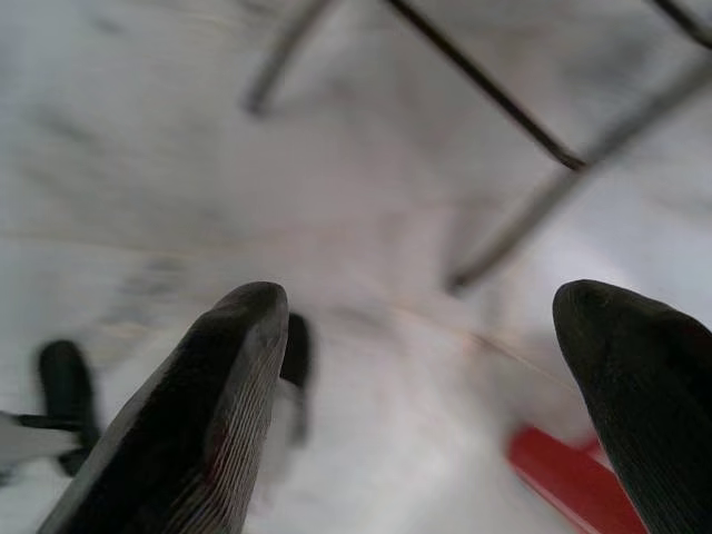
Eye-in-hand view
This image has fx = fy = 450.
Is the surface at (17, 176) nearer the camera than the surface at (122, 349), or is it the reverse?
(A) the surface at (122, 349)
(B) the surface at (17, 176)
A

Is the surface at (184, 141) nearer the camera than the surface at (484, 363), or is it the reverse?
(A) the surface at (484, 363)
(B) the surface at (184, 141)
A

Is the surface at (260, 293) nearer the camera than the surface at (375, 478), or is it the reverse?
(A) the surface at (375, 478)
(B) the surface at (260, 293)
B

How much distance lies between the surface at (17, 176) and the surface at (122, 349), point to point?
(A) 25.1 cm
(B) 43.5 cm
B

